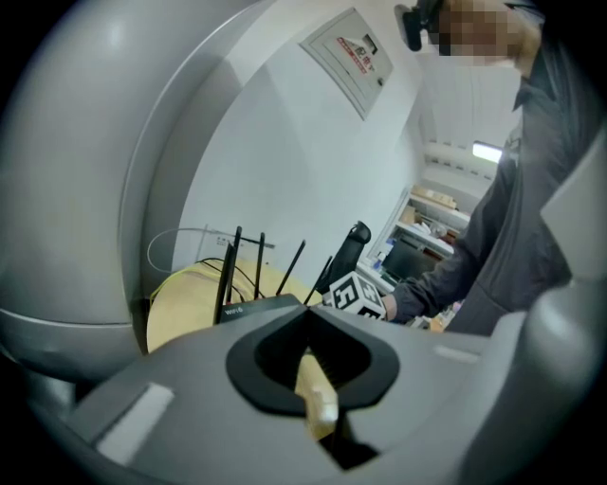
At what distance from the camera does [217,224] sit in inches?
18.51

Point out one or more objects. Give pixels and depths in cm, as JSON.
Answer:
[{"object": "router", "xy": [257, 306], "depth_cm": 32.2}]

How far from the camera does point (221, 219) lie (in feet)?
1.541

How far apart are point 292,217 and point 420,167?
7.368 feet

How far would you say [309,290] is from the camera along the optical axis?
2.002 ft

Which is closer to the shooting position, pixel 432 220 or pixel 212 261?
pixel 212 261

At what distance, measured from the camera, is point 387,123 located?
66.6 centimetres

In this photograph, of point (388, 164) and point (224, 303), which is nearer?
point (224, 303)

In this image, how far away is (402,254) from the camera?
1.384 metres

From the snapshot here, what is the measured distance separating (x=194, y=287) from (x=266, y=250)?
1.133ft

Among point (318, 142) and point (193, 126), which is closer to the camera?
point (193, 126)

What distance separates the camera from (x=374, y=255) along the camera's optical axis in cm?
176.9

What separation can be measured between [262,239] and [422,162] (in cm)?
254.9

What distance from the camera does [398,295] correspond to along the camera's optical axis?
249 mm

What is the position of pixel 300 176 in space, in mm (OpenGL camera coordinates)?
(-20, 268, -563)

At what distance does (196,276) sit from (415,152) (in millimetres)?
2375

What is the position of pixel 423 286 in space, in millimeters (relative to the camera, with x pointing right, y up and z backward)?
(245, -94, -240)

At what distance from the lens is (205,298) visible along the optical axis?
301 mm
